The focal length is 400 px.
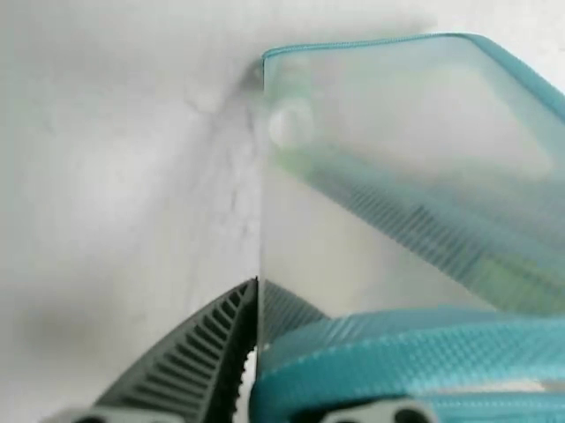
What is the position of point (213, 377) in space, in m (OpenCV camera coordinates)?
(-0.013, 0.032, 0.078)

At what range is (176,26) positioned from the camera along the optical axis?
0.232 m

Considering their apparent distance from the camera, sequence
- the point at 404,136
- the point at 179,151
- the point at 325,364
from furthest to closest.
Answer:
the point at 179,151 → the point at 404,136 → the point at 325,364

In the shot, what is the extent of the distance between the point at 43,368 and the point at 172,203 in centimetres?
15.1

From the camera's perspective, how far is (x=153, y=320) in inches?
10.56

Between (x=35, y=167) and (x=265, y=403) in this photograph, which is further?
(x=35, y=167)

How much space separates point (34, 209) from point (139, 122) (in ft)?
0.288

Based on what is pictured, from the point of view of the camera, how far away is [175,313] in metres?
0.267

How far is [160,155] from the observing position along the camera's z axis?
0.247 meters

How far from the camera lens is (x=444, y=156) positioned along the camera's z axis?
0.194 metres

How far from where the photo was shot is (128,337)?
27.1 cm

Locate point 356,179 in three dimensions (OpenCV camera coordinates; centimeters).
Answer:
(3.6, -1.7, 19.3)

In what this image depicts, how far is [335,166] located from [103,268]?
0.168 m

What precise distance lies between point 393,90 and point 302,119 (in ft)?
0.149

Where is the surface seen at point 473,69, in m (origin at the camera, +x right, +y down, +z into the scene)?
(0.091, -0.069, 0.190)

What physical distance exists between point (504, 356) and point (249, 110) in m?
0.200

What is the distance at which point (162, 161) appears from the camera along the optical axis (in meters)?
0.248

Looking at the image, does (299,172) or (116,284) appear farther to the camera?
(116,284)

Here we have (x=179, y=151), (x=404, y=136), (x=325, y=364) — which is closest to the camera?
(x=325, y=364)

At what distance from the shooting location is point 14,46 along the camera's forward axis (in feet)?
0.770

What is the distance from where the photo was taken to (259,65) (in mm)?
235

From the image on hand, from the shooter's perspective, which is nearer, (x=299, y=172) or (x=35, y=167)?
(x=299, y=172)

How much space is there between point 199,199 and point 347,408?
7.99 inches
